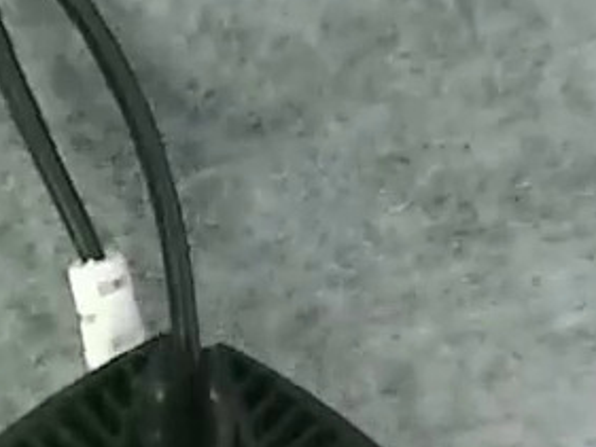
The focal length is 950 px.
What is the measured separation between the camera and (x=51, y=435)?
10.5 centimetres

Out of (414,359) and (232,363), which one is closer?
(232,363)

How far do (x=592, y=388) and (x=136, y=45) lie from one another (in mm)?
88

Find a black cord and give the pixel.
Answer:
[136,106]

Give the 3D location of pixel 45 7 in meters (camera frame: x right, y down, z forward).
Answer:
(-0.033, -0.029, 0.125)

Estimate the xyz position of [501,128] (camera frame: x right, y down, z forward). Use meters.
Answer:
(0.030, -0.014, 0.140)

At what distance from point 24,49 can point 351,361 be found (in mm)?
65

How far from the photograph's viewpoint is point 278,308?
14.0 cm

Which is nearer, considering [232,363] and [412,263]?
[232,363]

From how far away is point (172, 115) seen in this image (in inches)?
5.15

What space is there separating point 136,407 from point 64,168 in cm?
3.6

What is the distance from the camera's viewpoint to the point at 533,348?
0.488ft

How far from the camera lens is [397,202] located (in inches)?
5.50

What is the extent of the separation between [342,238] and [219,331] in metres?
0.022

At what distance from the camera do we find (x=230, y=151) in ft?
0.438

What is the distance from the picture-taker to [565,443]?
153 mm

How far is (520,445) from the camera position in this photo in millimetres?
152
